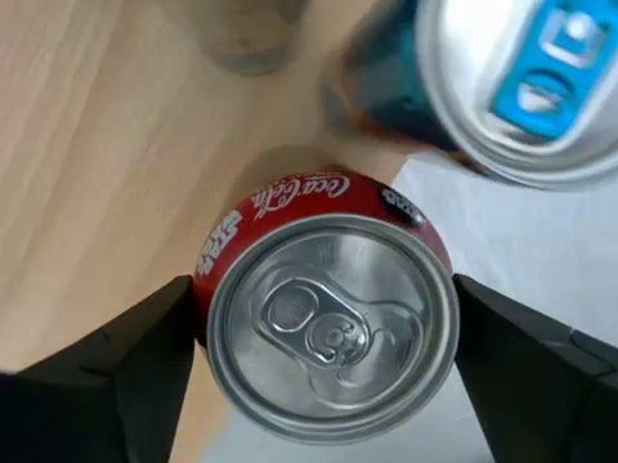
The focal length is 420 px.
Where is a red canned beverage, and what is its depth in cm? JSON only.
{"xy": [327, 297], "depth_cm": 8.9}
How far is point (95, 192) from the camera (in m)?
0.201
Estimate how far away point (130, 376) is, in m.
0.064
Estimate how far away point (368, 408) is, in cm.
9.4
